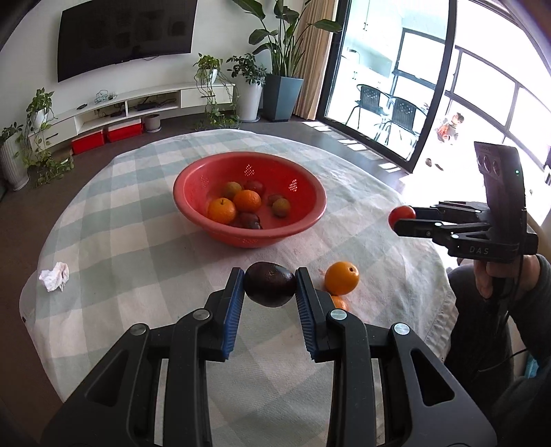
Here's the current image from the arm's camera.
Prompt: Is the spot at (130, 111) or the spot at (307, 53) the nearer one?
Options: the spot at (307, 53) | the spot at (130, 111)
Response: the spot at (130, 111)

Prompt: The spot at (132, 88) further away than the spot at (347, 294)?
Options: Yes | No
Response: Yes

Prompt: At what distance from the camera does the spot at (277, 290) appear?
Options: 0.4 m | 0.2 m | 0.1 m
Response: 0.1 m

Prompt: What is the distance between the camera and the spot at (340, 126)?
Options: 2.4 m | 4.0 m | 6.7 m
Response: 2.4 m

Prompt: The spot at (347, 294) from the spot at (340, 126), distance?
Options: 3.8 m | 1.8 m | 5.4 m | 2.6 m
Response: 2.6 m

